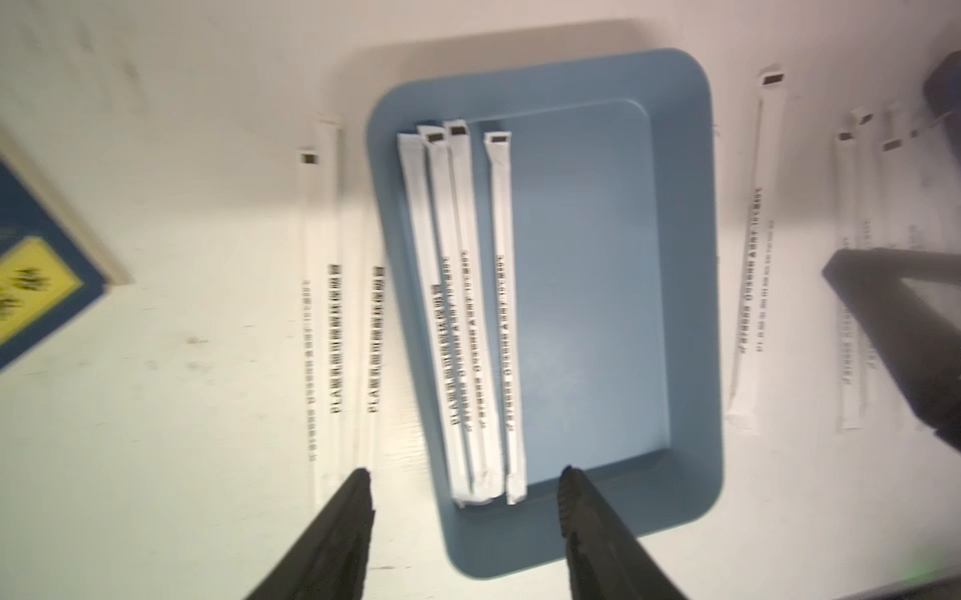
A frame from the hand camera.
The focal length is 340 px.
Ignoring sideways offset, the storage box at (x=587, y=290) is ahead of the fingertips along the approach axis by 144mm.
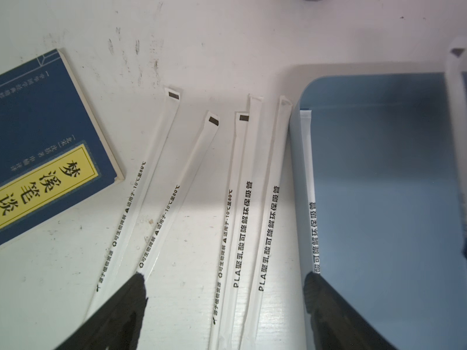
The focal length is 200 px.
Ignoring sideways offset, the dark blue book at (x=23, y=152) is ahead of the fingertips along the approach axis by 97mm.
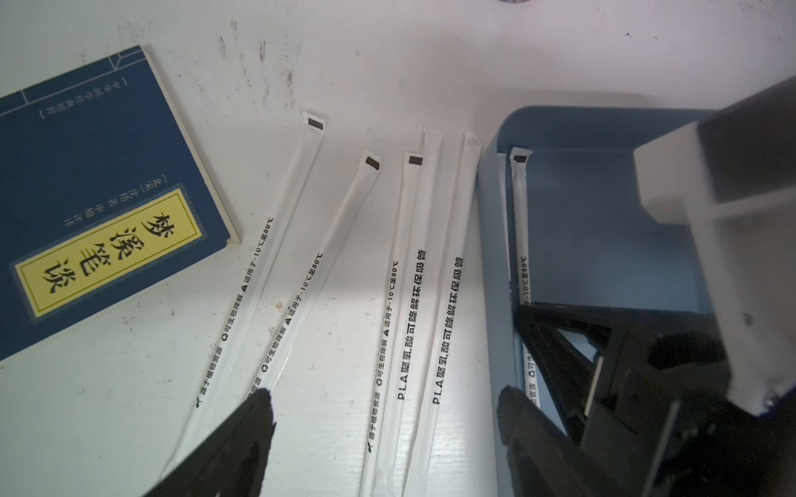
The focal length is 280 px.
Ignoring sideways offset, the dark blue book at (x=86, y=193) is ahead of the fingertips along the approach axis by 93mm.
